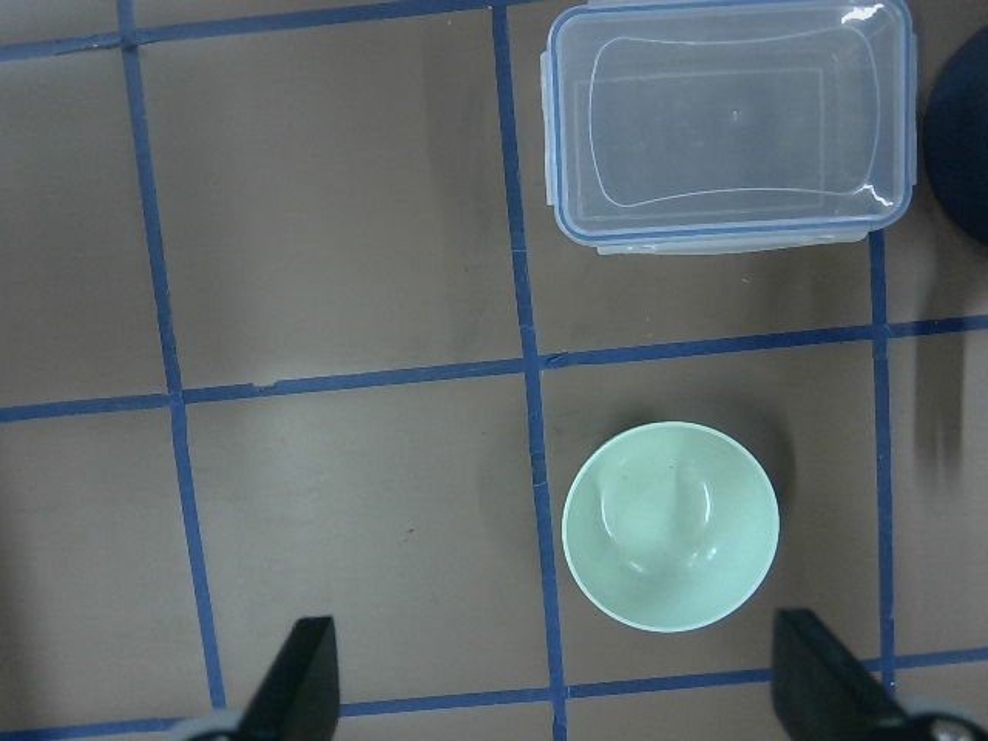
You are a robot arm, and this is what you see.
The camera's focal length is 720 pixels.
### Give your best guess for how wide the green bowl located at (x=670, y=516) is. (in metres) Just the number.
0.134

